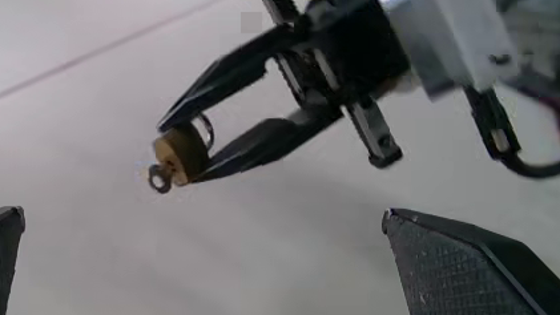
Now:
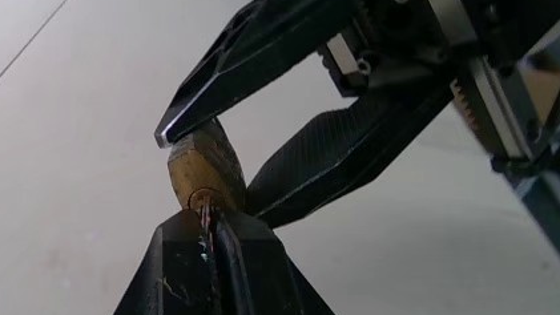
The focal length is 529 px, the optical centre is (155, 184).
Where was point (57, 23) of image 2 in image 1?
[232, 1]
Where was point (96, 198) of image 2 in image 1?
[215, 120]
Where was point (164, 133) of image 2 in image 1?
on the gripper
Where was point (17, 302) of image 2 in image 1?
[135, 153]
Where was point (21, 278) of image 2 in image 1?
[142, 142]
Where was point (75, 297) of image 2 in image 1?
hidden
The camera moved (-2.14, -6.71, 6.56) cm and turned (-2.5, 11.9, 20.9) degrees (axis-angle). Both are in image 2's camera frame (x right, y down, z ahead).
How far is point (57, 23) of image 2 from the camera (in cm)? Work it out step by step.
In image 1: (232, 1)
Lens distortion: small
With the camera's turn undone = (232, 1) rotated by (2.5, -11.9, -20.9) degrees = (48, -22)
Parallax in y = -22 - 23 = -45 px
Pixels from centre = -22 - 184 = -206 px
Depth = (focal length × move down - pixels from centre × move ahead) / parallax = (529 × (-6.71) - (-206) × 6.56) / (-45) = (-3549.59 - (-1351.36)) / (-45) = -2198.23 / (-45) = 48.8 cm
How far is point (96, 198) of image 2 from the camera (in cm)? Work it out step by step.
In image 1: (215, 120)
Lens distortion: small
With the camera's turn undone = (215, 120) rotated by (2.5, -11.9, -20.9) degrees = (76, 99)
Parallax in y = 99 - 198 = -99 px
Pixels from centre = 99 - 184 = -85 px
Depth = (focal length × move down - pixels from centre × move ahead) / parallax = (529 × (-6.71) - (-85) × 6.56) / (-99) = (-3549.59 - (-557.6)) / (-99) = -2991.99 / (-99) = 30.2 cm
